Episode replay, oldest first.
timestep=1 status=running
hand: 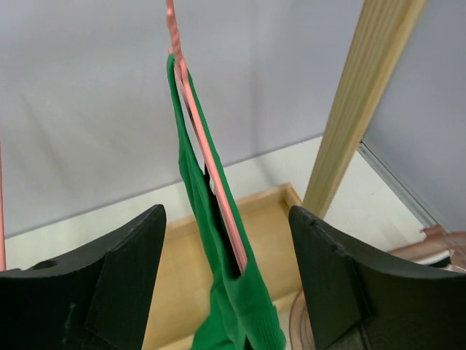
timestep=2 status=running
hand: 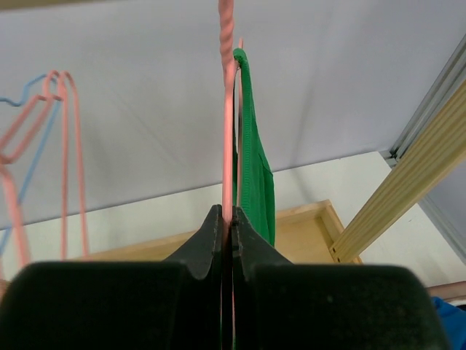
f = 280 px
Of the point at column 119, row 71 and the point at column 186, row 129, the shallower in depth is the point at column 119, row 71.
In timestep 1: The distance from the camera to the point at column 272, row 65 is 57.3 centimetres.
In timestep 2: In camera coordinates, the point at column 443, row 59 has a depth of 59.6 centimetres.
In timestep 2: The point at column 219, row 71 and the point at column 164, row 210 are 35.9 centimetres apart.
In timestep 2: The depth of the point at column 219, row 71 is 47.7 centimetres.
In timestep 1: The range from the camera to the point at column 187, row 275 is 57.7 centimetres.
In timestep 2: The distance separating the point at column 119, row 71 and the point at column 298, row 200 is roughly 47.9 centimetres.
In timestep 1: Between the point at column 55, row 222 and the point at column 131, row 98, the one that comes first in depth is the point at column 131, row 98.
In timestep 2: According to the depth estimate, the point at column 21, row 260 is 59.0 centimetres from the camera.
